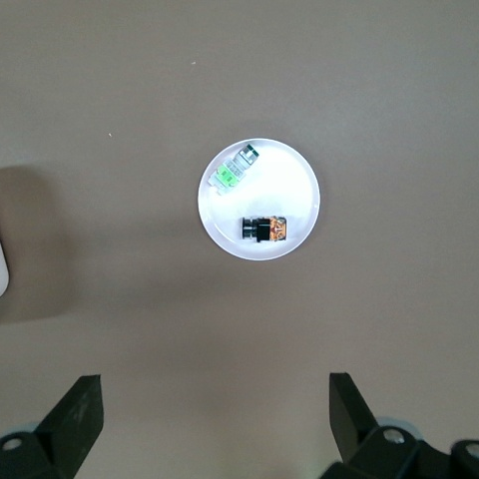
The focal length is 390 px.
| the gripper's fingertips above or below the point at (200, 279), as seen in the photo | below |
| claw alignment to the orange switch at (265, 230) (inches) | right 2 and up 1 |
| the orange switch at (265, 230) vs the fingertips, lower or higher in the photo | higher |
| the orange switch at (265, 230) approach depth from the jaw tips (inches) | 17 |
